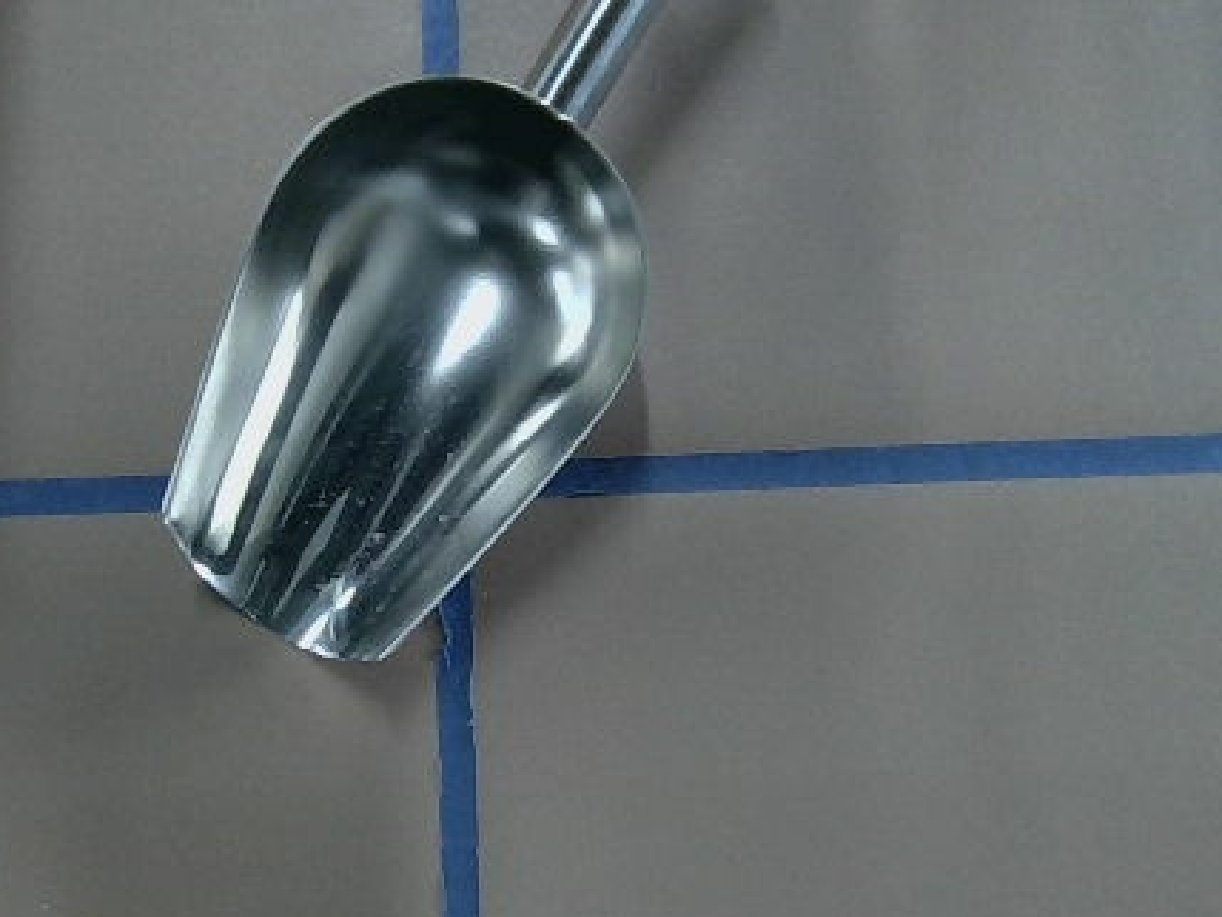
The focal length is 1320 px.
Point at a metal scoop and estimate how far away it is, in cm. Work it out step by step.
Location: (425, 340)
Edges: (285, 177), (640, 318)
Size in the image = sqrt((640 - 285)^2 + (318 - 177)^2) = 382 px
True size ≈ 9.2 cm
Distance = focal length * true size / size in the image = 1320 * 9.2 / 382 = 31.8 cm
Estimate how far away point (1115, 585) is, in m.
0.338
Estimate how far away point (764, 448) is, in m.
0.346
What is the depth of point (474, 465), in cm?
32.9
